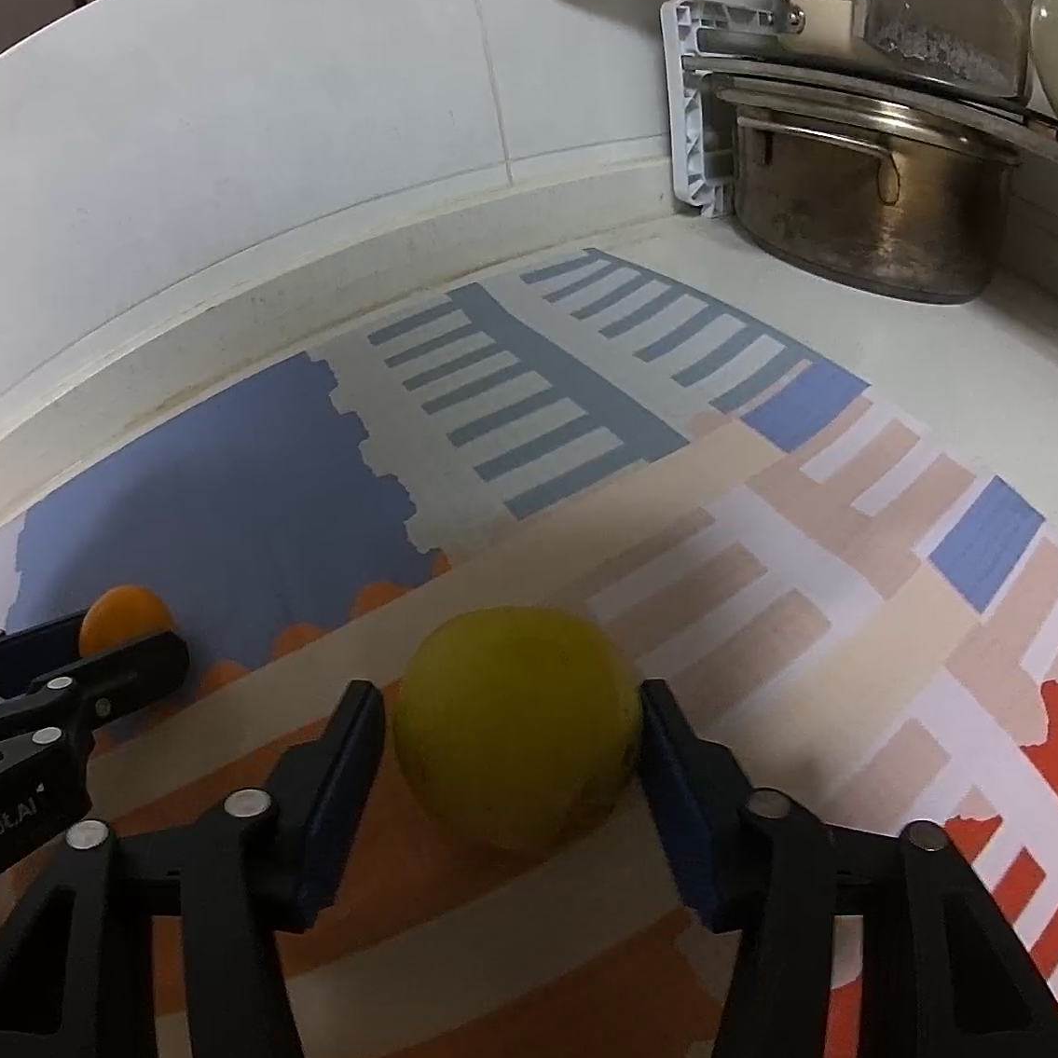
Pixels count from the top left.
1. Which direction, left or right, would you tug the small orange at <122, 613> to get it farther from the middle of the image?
left
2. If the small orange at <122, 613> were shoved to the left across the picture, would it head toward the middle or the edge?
the edge
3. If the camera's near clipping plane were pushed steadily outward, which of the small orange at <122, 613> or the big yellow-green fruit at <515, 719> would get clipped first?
the big yellow-green fruit
